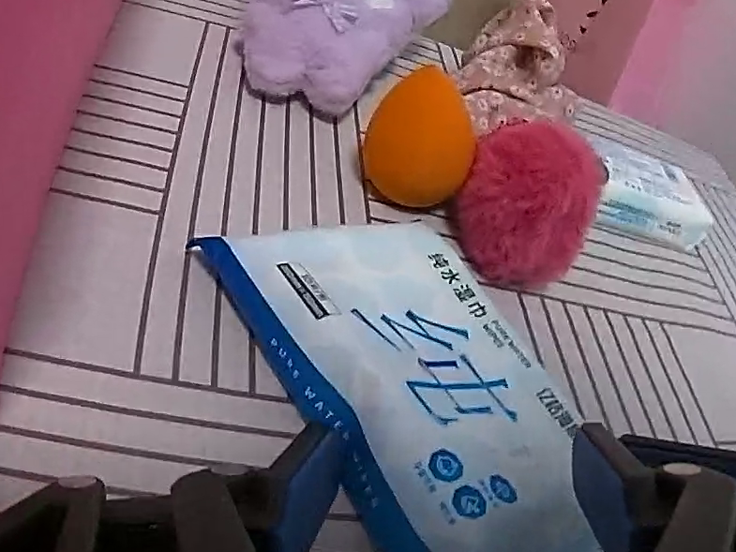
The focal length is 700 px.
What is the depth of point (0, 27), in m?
0.08
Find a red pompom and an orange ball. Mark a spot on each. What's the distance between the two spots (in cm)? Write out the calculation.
Red pompom: at (526, 204), depth ≈ 22.6 cm
Orange ball: at (422, 141), depth ≈ 23.5 cm
Difference in the image plane ≈ 4.1 cm
Depth difference = 23.5 − 22.6 = 0.9 cm
Distance = √(difference in the image plane² + depth difference²) = √(4.1² + 0.9²) = 4.2 cm
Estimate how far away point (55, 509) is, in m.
0.08
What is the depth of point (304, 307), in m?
0.18
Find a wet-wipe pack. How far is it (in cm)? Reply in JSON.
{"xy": [375, 323], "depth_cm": 18.2}
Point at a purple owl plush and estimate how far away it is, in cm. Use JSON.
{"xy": [323, 27], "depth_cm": 26.5}
